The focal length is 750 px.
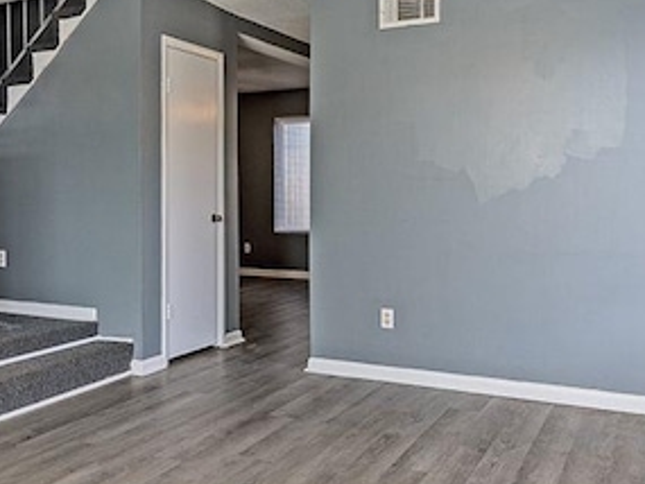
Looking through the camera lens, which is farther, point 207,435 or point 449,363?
point 449,363

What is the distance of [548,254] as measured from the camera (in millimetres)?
4248

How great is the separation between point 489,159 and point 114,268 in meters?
2.37

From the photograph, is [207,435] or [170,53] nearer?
[207,435]

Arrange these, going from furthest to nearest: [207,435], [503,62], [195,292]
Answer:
[195,292], [503,62], [207,435]

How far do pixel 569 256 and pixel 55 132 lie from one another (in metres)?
3.27

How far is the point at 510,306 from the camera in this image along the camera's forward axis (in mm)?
4347

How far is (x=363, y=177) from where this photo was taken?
15.3 feet

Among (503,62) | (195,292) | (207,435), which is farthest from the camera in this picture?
(195,292)

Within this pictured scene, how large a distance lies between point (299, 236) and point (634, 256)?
19.7 feet

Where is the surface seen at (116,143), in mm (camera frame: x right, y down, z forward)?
(-1322, -630, 4631)

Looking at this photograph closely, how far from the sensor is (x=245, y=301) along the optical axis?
7.84 meters

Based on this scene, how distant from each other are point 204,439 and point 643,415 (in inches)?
88.0

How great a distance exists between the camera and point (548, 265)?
425 cm

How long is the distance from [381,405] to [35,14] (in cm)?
375

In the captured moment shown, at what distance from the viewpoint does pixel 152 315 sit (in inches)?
186

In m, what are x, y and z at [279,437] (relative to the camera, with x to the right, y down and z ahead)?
(-0.21, 0.91, 3.54)

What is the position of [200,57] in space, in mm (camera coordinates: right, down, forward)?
(-864, -1296, 5108)

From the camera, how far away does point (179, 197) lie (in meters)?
4.94

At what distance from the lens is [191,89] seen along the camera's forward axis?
198 inches

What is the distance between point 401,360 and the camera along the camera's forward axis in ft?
15.2

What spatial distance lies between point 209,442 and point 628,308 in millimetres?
2253

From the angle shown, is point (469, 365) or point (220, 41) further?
point (220, 41)
